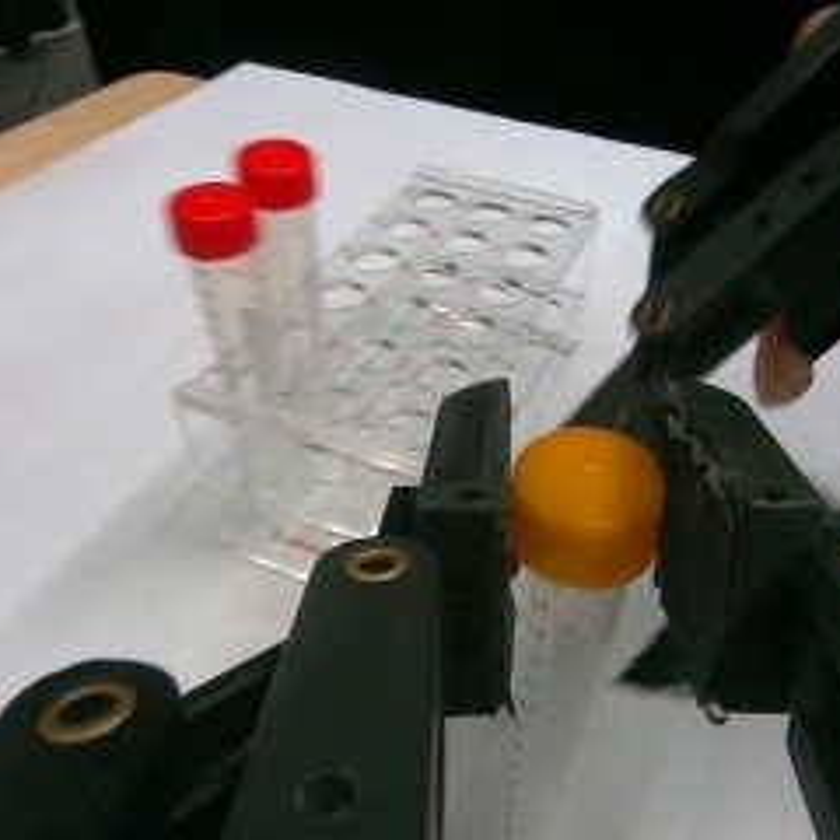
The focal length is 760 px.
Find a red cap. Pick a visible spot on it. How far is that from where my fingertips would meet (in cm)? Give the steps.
Where the fingertips would meet: pixel (579, 471), depth ≈ 11.4 cm
Red cap: pixel (274, 162), depth ≈ 19.5 cm
Forward = object depth - fingertip depth = 19.5 - 11.4 = 8.1 cm
Right of the fingertips ≈ -7.1 cm
Down from the fingertips ≈ -7.4 cm
Total distance = sqrt(forward^2 + right^2 + down^2) = sqrt(8.1^2 + (-7.1)^2 + (-7.4)^2) = 13.1 cm
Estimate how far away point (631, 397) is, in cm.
14.2
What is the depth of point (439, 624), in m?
0.065
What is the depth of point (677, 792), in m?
0.210
